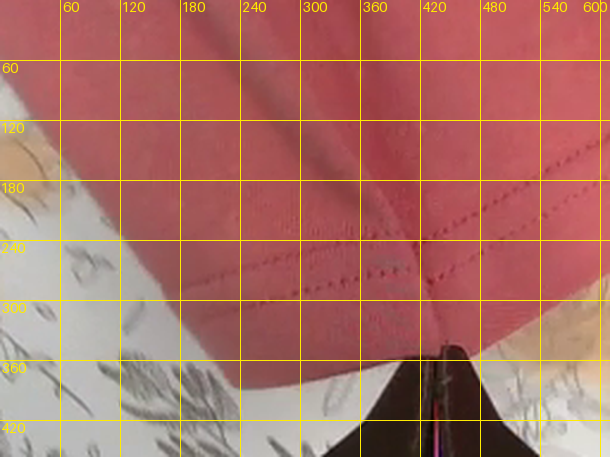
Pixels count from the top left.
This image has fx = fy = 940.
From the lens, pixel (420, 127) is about 18.3 cm away.
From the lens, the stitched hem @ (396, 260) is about 17.3 cm away.
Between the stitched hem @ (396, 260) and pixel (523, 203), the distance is 3.2 cm.
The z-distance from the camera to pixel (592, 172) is 18.5 cm.
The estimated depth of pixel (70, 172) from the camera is 20.5 cm.
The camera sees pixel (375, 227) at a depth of 17.3 cm.
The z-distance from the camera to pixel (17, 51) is 18.5 cm.
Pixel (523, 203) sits 18.6 cm from the camera.
